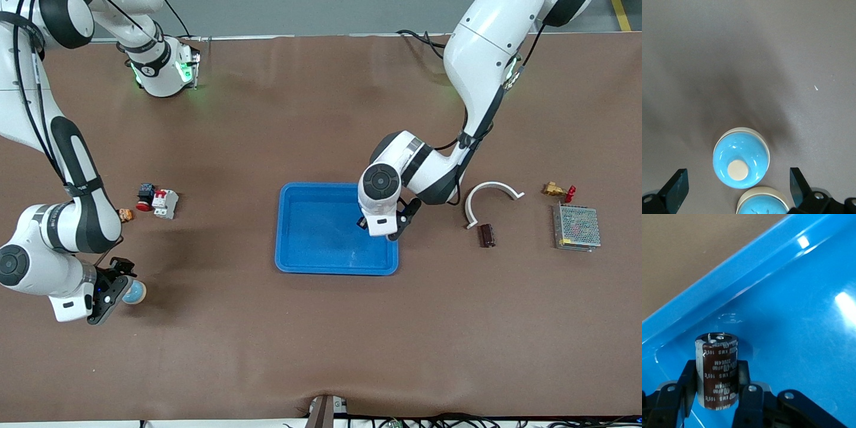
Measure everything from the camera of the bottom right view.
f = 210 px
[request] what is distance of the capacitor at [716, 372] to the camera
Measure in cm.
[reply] 13.5 centimeters
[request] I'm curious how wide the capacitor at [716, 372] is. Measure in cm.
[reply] 2.7 centimeters
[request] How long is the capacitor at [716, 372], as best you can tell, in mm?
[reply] 52 millimeters
